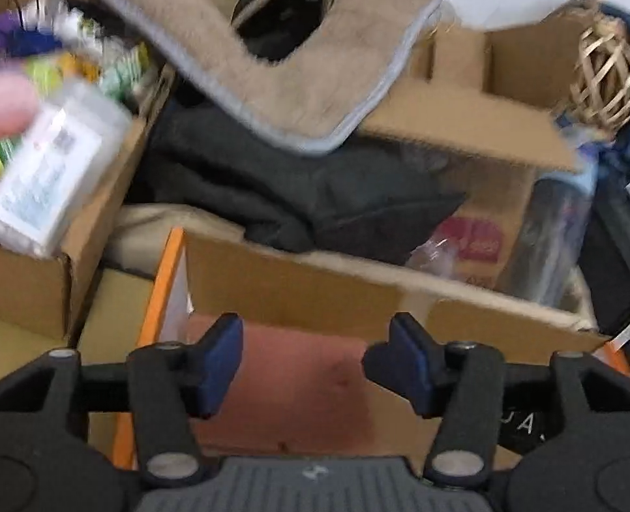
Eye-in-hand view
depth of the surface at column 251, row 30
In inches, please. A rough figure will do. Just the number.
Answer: 21
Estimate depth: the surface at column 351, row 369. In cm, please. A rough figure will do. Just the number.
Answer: 26
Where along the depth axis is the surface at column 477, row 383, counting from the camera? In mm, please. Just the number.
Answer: 88
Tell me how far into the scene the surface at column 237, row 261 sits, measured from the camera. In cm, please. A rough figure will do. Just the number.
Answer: 26
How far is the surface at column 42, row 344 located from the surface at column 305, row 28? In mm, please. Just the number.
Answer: 410
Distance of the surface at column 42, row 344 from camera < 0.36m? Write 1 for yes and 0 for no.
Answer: 1
